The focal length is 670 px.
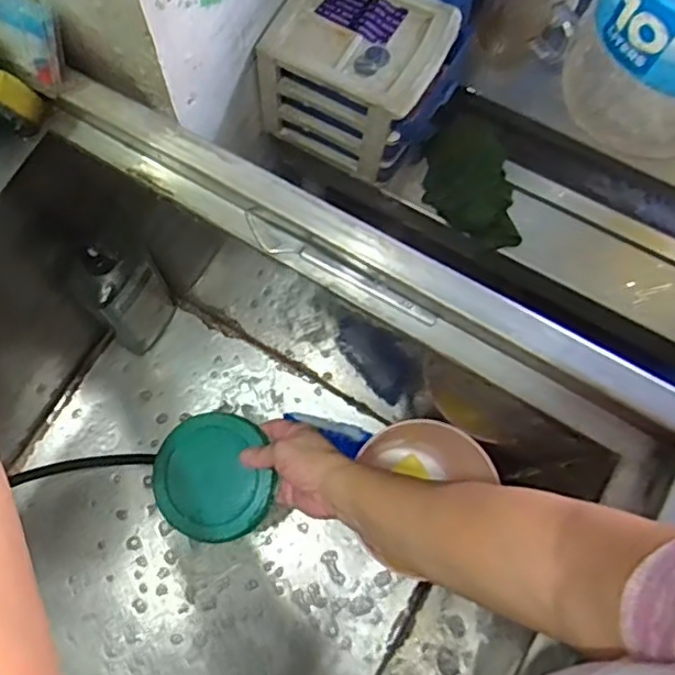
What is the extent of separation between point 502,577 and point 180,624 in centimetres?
52.6

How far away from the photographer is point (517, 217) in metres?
0.799

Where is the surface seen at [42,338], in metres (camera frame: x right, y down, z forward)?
(-0.393, 0.000, 0.851)

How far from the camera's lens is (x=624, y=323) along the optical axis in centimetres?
79.7

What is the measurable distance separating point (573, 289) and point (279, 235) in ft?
1.377

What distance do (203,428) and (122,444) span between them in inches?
9.52

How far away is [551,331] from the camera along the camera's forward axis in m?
0.488

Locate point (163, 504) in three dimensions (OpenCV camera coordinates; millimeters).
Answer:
(-175, 163, 660)

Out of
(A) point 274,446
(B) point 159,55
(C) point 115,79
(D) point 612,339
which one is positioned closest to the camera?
(B) point 159,55

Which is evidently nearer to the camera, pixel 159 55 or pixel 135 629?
pixel 159 55

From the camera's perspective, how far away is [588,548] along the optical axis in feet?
1.292

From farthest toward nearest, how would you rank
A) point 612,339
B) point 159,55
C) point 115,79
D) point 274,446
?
1. point 612,339
2. point 274,446
3. point 115,79
4. point 159,55

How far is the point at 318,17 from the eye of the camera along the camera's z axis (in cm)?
66.4

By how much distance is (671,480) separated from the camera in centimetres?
49.3

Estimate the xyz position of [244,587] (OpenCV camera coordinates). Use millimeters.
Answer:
(-119, 305, 842)

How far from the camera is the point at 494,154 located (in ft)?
2.551

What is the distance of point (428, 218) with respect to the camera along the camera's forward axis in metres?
0.787

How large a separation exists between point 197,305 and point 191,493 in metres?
0.336

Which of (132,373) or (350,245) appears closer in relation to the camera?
(350,245)

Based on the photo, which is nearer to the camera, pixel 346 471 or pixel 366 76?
pixel 346 471

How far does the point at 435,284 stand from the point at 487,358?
0.067m

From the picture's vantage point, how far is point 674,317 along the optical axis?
78.7 cm

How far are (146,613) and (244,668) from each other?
0.440 feet
